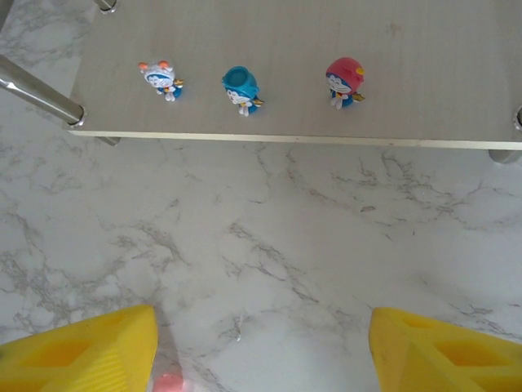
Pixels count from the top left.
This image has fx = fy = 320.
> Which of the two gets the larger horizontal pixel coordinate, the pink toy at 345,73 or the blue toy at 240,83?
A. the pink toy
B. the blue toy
A
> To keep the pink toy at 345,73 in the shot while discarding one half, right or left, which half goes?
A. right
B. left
B
